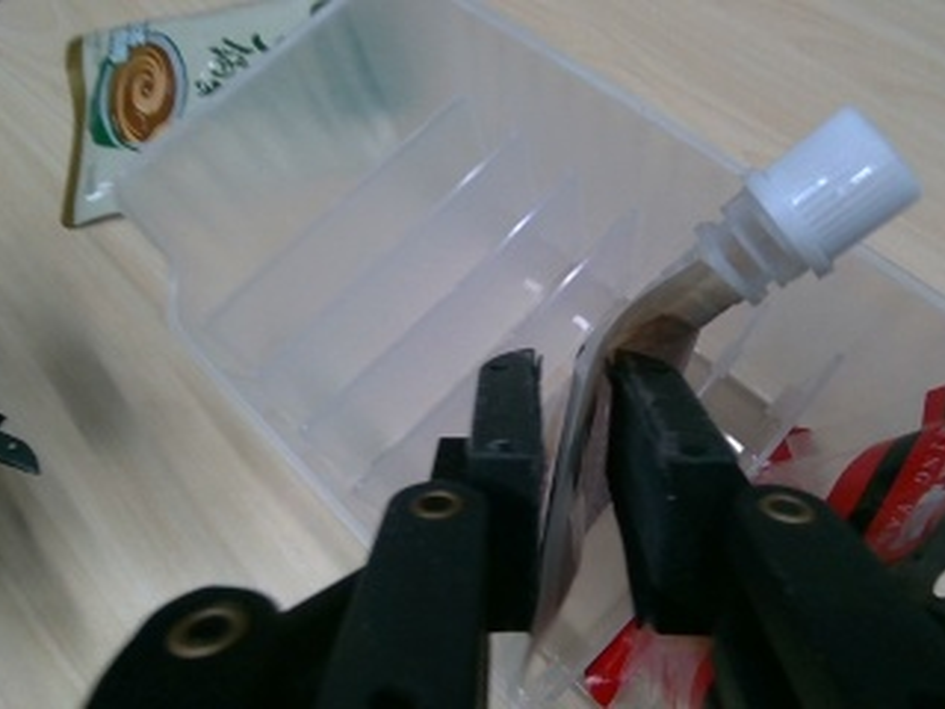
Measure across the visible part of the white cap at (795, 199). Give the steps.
Actual span ~ 1.7 cm
Edge pixels: (770, 168), (839, 253)
Apparent span = sqrt((839 - 770)**2 + (253 - 168)**2) = 109 px
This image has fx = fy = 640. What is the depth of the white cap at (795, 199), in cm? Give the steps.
Distance = focal length * actual span / apparent span = 640 * 1.7 / 109 = 10.0 cm
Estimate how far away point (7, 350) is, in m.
0.29
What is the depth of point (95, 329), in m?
0.28
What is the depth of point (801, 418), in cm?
22.4
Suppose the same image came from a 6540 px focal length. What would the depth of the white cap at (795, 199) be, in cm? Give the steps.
Distance = focal length * actual span / apparent span = 6540 * 1.7 / 109 = 102.0 cm
